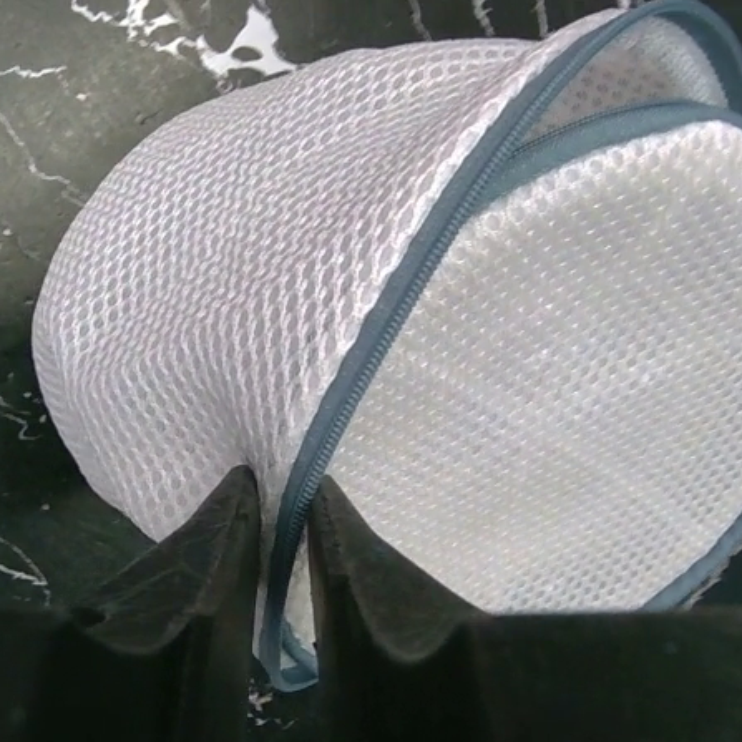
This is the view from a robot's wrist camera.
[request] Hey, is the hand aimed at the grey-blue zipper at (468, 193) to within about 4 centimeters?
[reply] no
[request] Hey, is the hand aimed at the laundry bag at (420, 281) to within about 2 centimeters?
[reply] no
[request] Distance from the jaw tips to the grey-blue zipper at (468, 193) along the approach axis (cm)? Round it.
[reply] Something like 2 centimeters.
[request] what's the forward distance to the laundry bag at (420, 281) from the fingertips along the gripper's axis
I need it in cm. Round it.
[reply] I'd say 1 centimeter.
